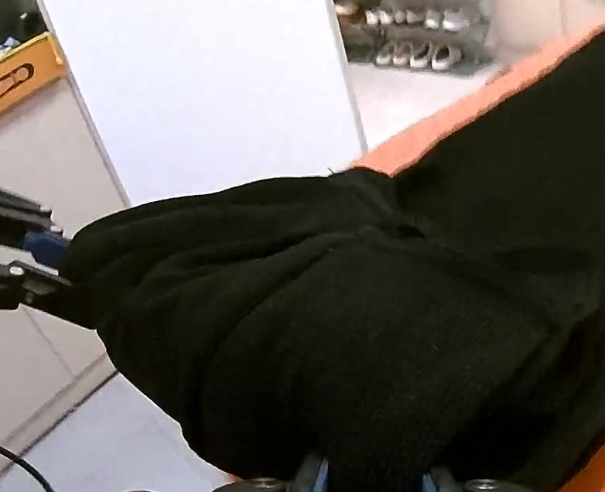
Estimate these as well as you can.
**Question:** At what distance from the camera does point (162, 319) appear?
[A] 0.10 metres
[B] 0.21 metres
[C] 0.02 metres
[D] 0.04 metres
**Answer:** B

**Question:** I want to know how far point (144, 15) is from point (108, 448).
[A] 1.17 metres
[B] 0.53 metres
[C] 0.11 metres
[D] 0.24 metres
**Answer:** A

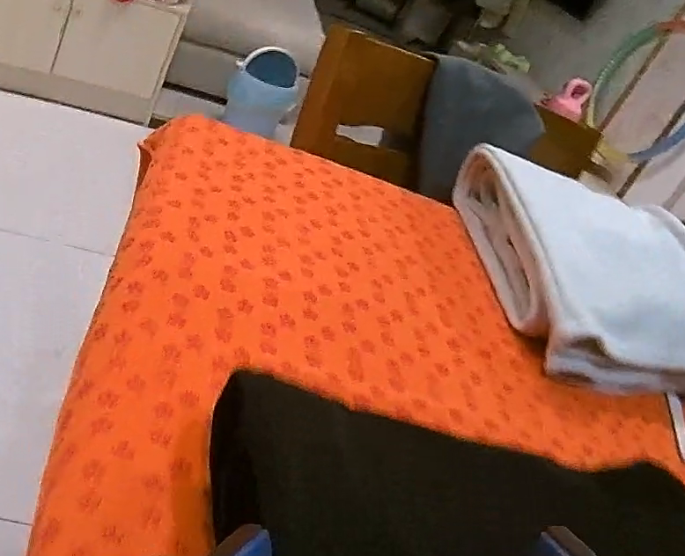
**Question:** At what distance from the camera does point (487, 15) appear?
[A] 7.47 metres
[B] 4.56 metres
[C] 12.24 metres
**Answer:** B

**Question:** I want to know how far point (301, 363) is from point (487, 15).
[A] 4.75 metres
[B] 1.43 metres
[C] 2.61 metres
**Answer:** A

